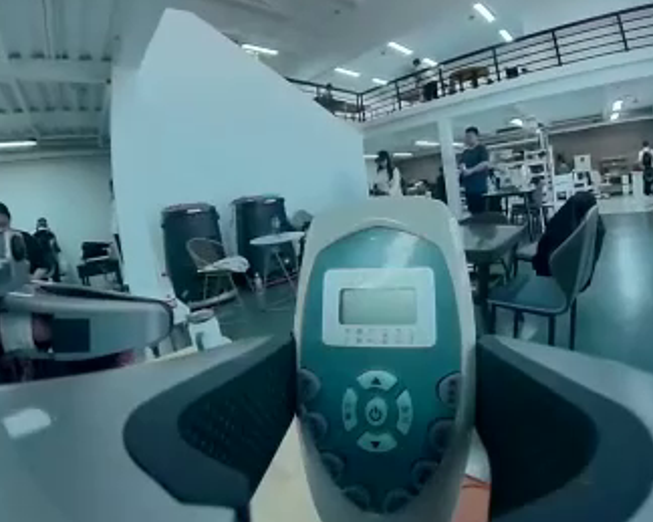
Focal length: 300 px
**Question:** Tell which is farther away: the surface at [539, 258] or the surface at [125, 134].
**Answer:** The surface at [125, 134]

**Question:** Please tell me the depth of the surface at [643, 347] as seen from the camera.
**Answer:** 1.14 m

**Question:** From where the camera sits, does the surface at [599, 341] lie nearer than the surface at [166, 63]?
**Answer:** Yes

**Question:** Depth of the surface at [166, 258] from the viewer?
**Answer:** 3.07 m

**Question:** Tell me the distance between the camera and the surface at [611, 33].
**Answer:** 2.63 m

